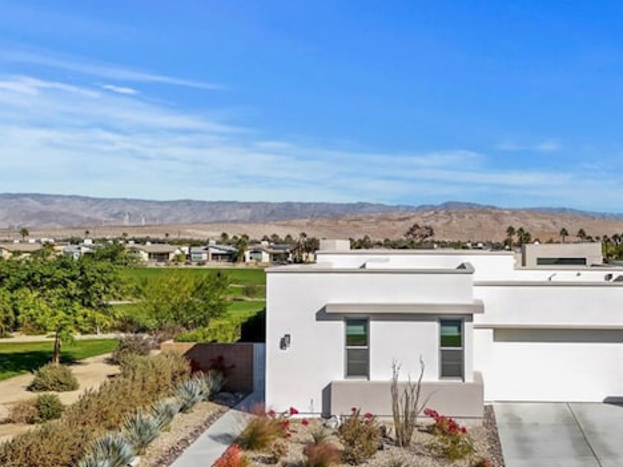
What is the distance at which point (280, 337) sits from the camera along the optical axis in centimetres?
1746

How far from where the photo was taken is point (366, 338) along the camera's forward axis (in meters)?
17.2

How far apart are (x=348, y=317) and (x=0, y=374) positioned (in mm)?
14670

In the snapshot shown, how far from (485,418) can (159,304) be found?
18.4 m

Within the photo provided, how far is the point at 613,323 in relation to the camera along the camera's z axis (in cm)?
1774

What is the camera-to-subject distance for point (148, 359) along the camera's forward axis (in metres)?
19.6

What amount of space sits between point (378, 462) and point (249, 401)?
6.50m

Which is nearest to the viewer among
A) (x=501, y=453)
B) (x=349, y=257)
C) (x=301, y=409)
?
(x=501, y=453)

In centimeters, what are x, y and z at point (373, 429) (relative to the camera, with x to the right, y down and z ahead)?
(126, 398, 1423)

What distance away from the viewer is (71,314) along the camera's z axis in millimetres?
24281

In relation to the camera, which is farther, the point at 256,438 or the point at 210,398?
the point at 210,398

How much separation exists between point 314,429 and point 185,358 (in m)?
6.26

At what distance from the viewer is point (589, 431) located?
15501 millimetres

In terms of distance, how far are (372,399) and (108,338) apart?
2315cm

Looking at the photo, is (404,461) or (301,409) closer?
(404,461)

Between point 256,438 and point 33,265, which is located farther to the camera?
point 33,265

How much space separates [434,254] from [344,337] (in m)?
7.36

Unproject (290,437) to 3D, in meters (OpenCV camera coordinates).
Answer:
(-0.45, 4.43, 15.24)

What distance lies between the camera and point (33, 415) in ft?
58.3

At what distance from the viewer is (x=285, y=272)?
17557mm

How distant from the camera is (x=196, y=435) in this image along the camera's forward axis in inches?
622

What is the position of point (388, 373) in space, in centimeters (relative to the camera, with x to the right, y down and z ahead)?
(186, 340, 1701)

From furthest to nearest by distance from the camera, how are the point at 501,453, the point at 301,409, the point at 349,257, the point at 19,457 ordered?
the point at 349,257 → the point at 301,409 → the point at 501,453 → the point at 19,457
